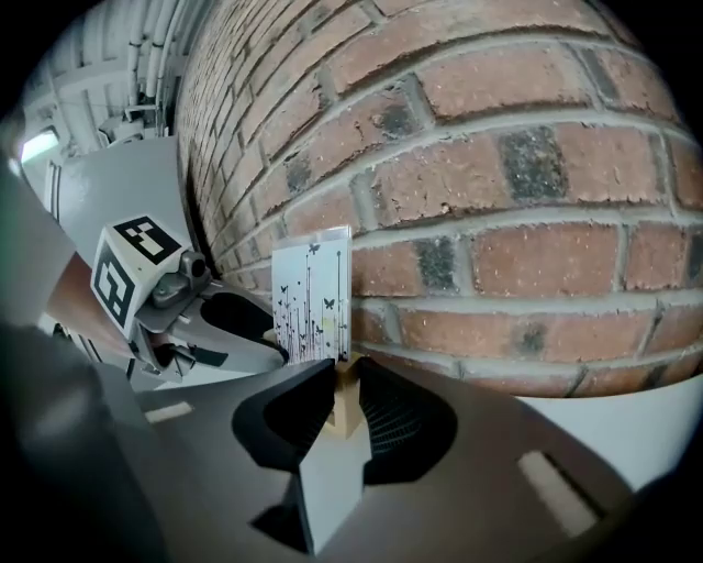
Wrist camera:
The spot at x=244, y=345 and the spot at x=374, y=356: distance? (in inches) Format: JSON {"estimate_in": 5.6}
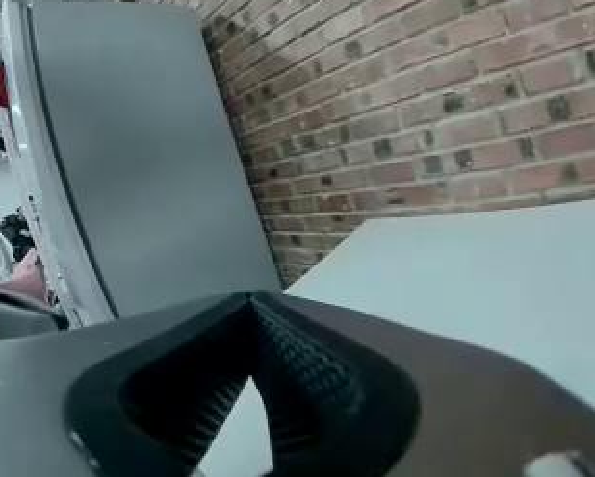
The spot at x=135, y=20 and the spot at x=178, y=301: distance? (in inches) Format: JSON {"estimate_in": 30.2}
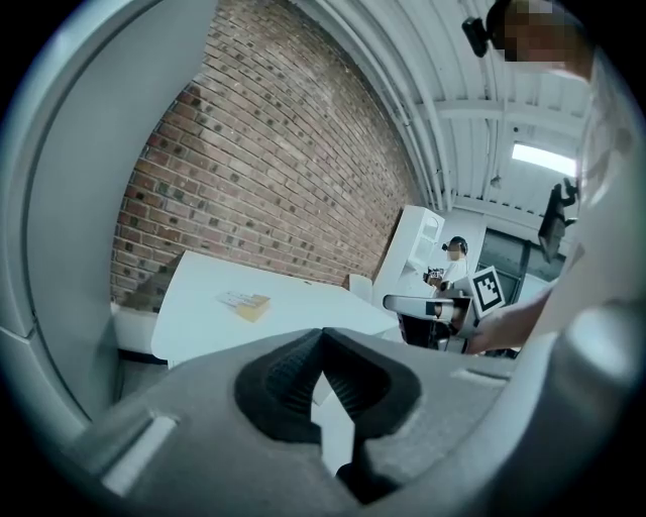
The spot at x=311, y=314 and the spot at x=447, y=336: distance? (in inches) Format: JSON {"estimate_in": 19.0}
